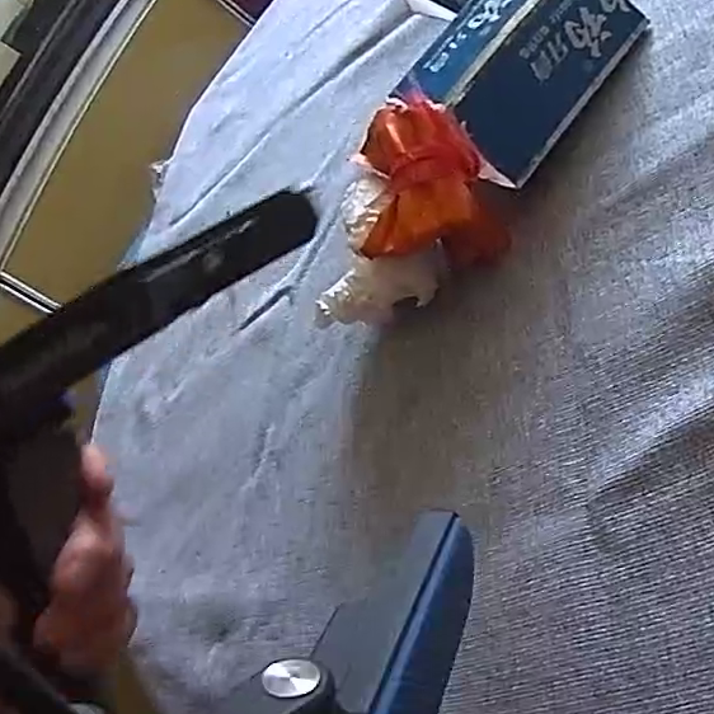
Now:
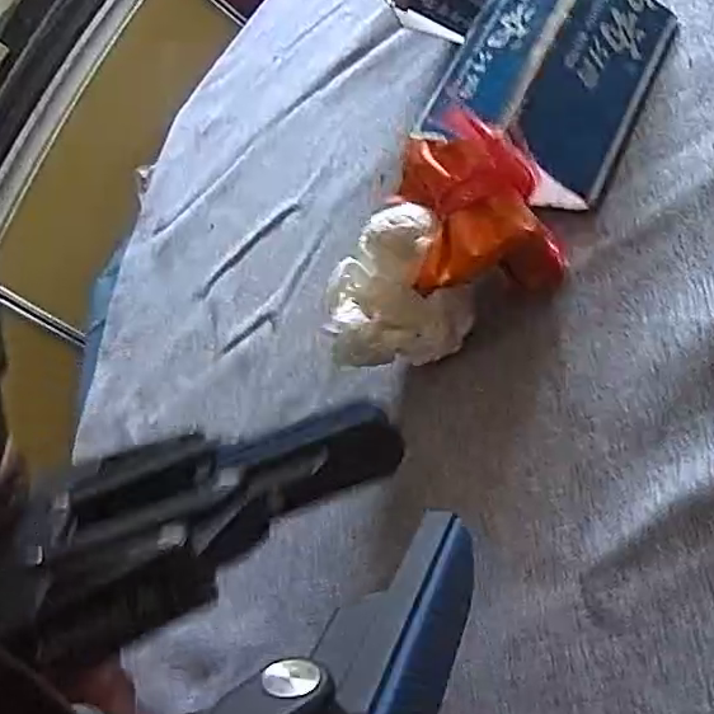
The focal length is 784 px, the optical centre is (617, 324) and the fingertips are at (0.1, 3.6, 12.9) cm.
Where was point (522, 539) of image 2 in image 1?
[531, 474]
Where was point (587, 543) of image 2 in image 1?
[593, 472]
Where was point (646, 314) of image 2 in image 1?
[646, 260]
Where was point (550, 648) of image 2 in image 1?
[558, 575]
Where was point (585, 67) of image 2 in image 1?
[539, 60]
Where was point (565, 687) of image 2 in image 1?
[573, 612]
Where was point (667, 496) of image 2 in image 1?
[668, 423]
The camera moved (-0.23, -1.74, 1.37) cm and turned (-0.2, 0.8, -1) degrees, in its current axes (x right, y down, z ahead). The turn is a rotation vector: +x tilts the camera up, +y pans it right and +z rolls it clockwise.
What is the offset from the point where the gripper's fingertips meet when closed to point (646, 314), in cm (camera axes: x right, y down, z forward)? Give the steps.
Same point in image 1: (646, 260)
Lens distortion: small
Without the rotation = (646, 260) rotated by (0.2, -0.8, 1) degrees = (636, 258)
Disparity in y = 258 − 314 = -56 px
Pixels from centre = 258 − 324 = -66 px
Depth = (focal length × move down − pixels from centre × move ahead) ÷ disparity = (784 × (-1.74) − (-66) × 1.37) ÷ (-56) = (-1364.16 − (-90.42)) ÷ (-56) = -1273.74 ÷ (-56) = 22.7 cm
Right of the camera = (x − centre x) × depth ÷ focal length = (646 − 617) × 22.7 ÷ 784 = 0.8 cm
Down from the camera = (y − centre y) × depth ÷ focal length = (314 − 324) × 22.7 ÷ 784 = -0.3 cm
From the fingertips = (right, down, depth) − fingertips = (0.8, -0.3, 22.7) − (0.1, 3.6, 12.9) = (0.7, -3.9, 9.8) cm
Between the fingers? no
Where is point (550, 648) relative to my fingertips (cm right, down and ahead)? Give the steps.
Same point in image 1: (558, 575)
Lens distortion: too large to triangulate
Depth by eye ≈ 19.1 cm
Right of the camera ≈ -1.7 cm
Down from the camera ≈ 8.4 cm
From the fingertips = (right, down, depth) − fingertips = (-1.7, 8.4, 19.1) − (0.1, 3.6, 12.9) = (-1.8, 4.8, 6.2) cm
Between the fingers? no
